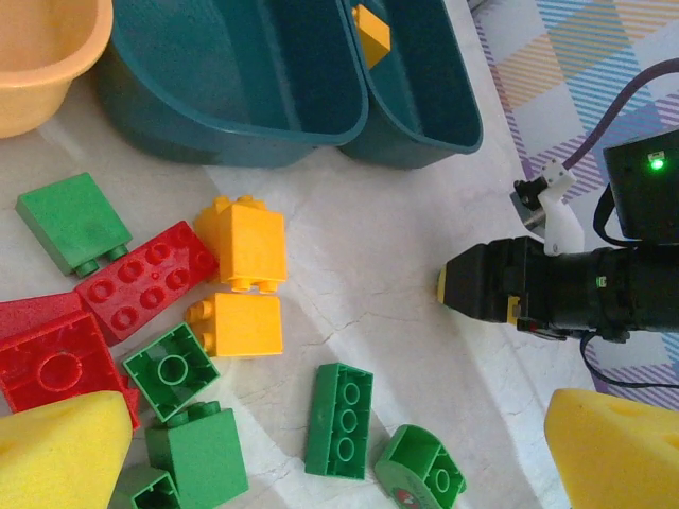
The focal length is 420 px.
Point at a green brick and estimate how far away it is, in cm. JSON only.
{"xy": [69, 214], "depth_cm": 18.9}
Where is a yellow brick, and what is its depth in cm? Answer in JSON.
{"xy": [231, 323], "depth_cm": 20.9}
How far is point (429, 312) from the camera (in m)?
0.369
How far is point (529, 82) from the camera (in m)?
0.674
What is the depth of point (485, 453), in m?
0.365
